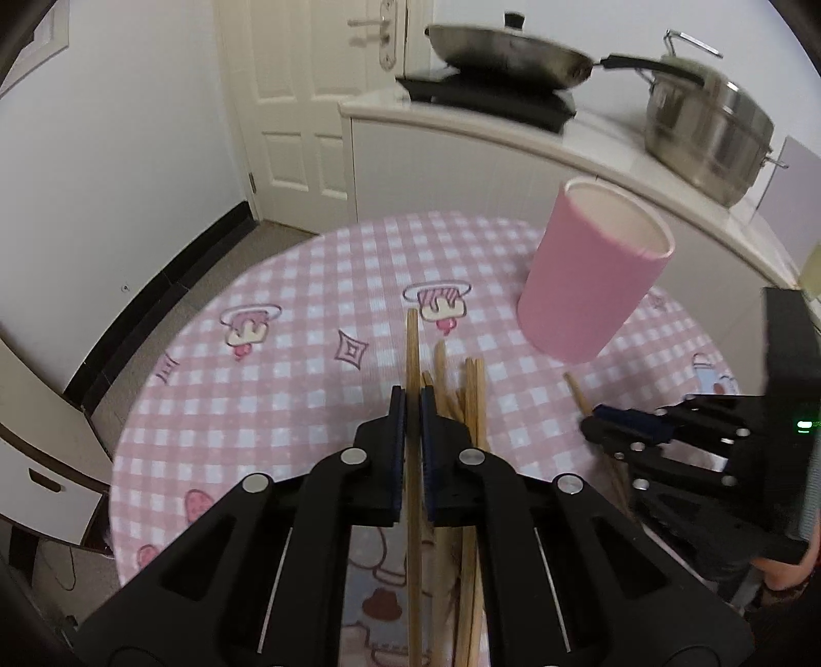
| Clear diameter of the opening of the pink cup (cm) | 8 |
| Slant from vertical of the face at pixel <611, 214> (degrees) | 21 |
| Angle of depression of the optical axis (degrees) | 54 |
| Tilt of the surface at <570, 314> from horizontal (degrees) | 88 |
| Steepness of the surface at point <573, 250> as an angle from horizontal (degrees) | 89 |
